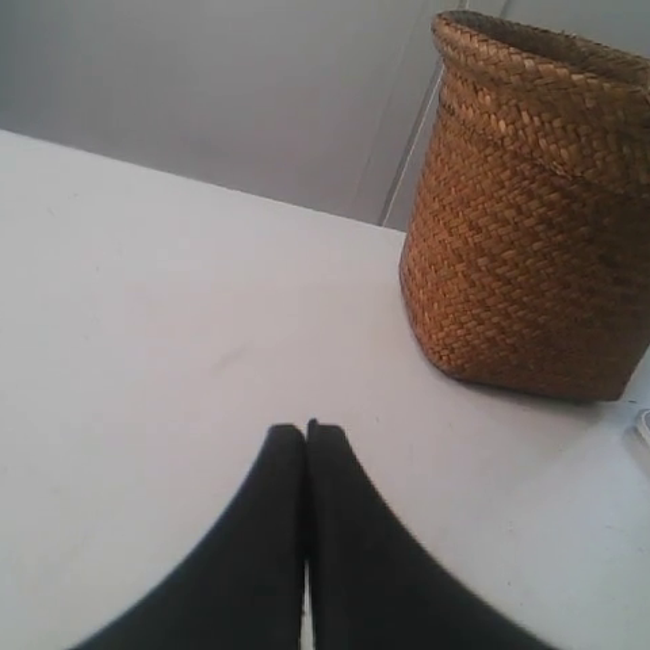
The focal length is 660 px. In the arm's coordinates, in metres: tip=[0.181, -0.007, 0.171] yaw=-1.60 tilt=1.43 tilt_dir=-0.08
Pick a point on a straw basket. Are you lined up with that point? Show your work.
Straw basket: at (549, 230)
Spot straight below the gripper: below the picture
Offset right in the picture ≈ 0.175 m
Offset up in the picture ≈ 0.295 m
Picture right, in the arm's axes = (cos(yaw), sin(yaw)) = (cos(-1.60), sin(-1.60)) = (-0.029, -1.000)
Picture up, in the arm's axes = (-sin(yaw), cos(yaw)) = (1.000, -0.029)
Move = offset right × picture right + offset up × picture up = 0.175 × (-0.029, -1.000) + 0.295 × (1.000, -0.029) = (0.290, -0.184) m
Goal = tip + move = (0.181, -0.007) + (0.290, -0.184) = (0.471, -0.191) m
Length of the move = √(0.290² + (-0.184)²) = 0.343 m
Lined up (within 0.02 m)? 0.343 ≥ 0.02, so no
